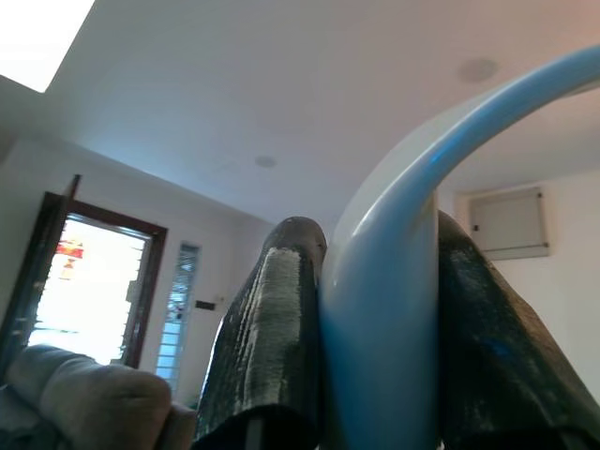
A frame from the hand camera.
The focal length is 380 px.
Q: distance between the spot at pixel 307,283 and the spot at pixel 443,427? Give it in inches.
They're about 1.2in apart.
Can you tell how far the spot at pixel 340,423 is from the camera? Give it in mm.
62mm.
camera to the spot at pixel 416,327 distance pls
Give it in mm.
The depth is 60mm.
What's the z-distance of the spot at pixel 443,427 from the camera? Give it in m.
The depth is 0.055m.
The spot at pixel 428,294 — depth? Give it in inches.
Looks like 2.4in.
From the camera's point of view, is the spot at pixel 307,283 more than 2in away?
yep
